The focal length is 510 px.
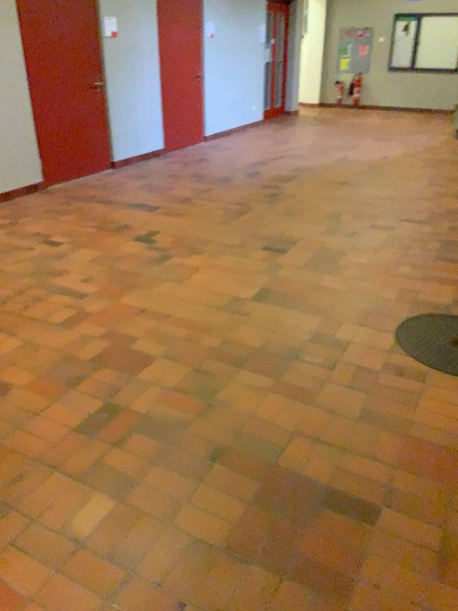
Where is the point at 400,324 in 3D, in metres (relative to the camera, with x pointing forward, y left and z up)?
(2.93, -0.99, -0.15)

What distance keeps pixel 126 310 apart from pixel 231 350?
762mm

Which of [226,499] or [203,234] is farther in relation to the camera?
[203,234]

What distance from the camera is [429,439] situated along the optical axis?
2.08 m

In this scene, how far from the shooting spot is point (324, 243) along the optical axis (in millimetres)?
4105

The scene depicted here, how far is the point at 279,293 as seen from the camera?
3.28 meters

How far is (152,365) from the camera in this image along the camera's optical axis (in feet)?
8.34

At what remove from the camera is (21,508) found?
1749 mm

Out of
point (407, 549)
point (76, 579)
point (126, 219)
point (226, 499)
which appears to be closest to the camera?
point (76, 579)

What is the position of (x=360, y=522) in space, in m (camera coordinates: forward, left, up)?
(1.70, -0.44, -0.74)

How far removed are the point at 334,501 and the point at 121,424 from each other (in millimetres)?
905

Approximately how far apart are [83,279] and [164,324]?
87 centimetres

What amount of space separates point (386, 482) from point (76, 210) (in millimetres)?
3970

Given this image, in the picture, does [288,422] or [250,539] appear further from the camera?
[288,422]

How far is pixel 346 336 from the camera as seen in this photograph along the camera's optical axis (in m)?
2.81

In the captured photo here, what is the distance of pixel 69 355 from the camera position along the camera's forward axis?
2.61 metres

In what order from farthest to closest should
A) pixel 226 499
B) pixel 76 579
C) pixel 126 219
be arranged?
pixel 126 219 > pixel 226 499 > pixel 76 579

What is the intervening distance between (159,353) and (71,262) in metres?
1.45

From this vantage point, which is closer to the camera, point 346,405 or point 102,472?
point 102,472

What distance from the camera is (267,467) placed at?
1.92 m

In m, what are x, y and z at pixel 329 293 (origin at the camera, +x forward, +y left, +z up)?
(3.28, -0.65, 0.03)

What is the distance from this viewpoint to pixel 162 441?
205 cm

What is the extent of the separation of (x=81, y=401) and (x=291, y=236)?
2.51 meters
